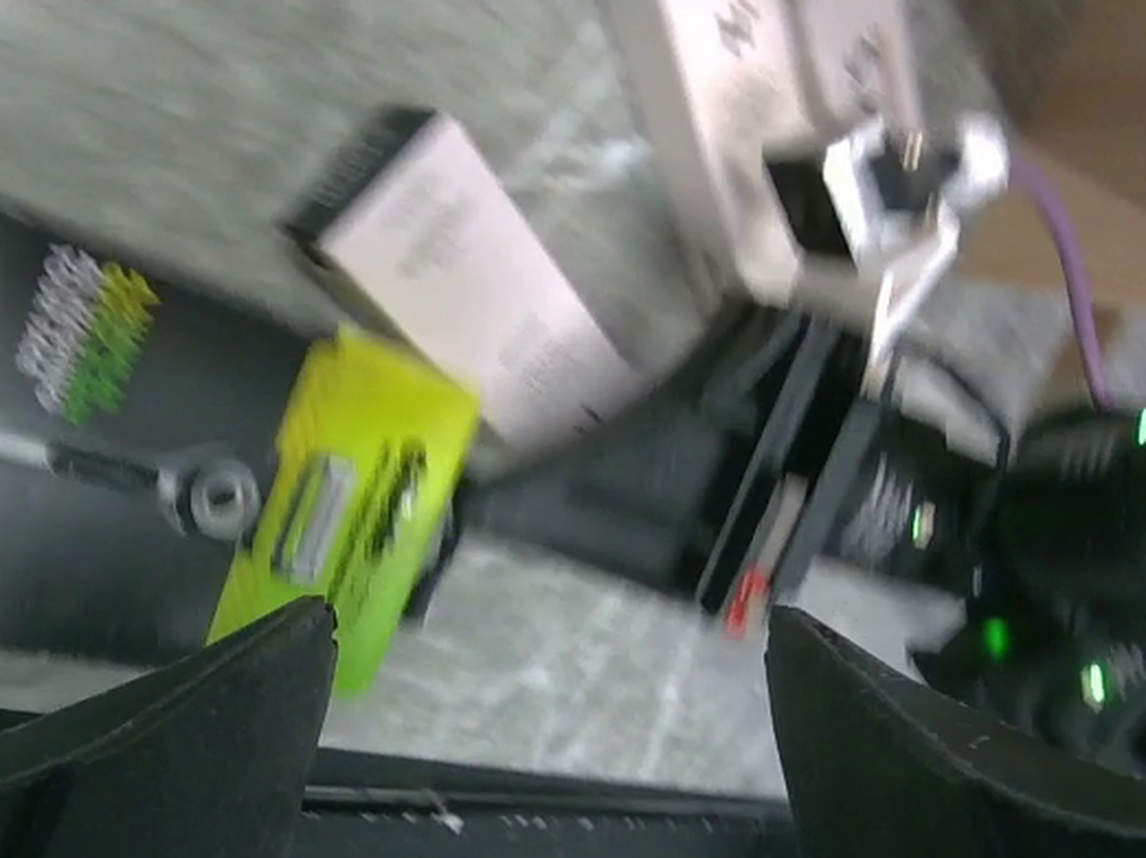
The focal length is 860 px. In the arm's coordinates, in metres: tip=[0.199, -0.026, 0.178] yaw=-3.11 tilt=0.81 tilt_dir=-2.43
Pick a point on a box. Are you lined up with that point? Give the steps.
Box: pixel (407, 229)
Going straight down, the gripper lands at: (275, 439)
Gap right in the picture: about 0.051 m
Gap up in the picture: about 0.053 m
Picture right, in the arm's axes = (cos(yaw), sin(yaw)) = (cos(-3.11), sin(-3.11)) = (-1.000, -0.032)
Picture up, in the arm's axes = (-sin(yaw), cos(yaw)) = (0.032, -1.000)
Move = gap right * picture right + gap up * picture up = 0.051 * (-1.000, -0.032) + 0.053 * (0.032, -1.000) = (-0.049, -0.055) m
New position = tip + move = (0.199, -0.026) + (-0.049, -0.055) = (0.150, -0.081) m
Distance to move = sqrt((-0.049)^2 + (-0.055)^2) = 0.074 m
Lined up (within 0.02 m)? 0.074 >= 0.02, so no
